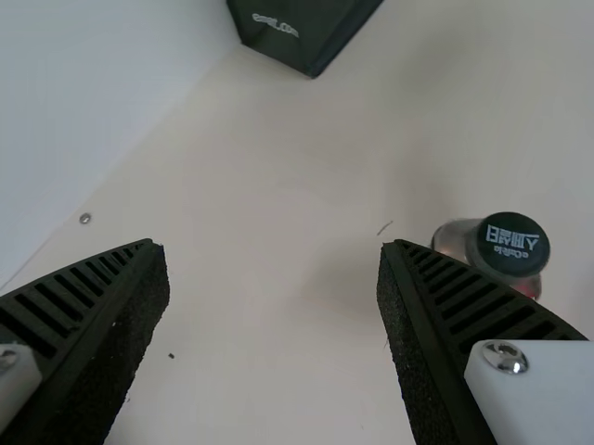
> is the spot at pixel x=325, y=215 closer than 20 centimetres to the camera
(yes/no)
No.
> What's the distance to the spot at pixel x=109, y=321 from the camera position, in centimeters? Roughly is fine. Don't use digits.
Eight centimetres.
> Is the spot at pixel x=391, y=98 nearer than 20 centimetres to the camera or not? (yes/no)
No.
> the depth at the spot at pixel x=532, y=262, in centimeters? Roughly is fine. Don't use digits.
Nineteen centimetres.
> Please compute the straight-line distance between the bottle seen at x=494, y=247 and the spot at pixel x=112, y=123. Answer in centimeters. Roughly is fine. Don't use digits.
Forty-two centimetres.
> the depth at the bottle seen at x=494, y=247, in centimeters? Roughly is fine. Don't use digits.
Twenty centimetres.
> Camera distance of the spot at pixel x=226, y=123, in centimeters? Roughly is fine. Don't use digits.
Forty-six centimetres.
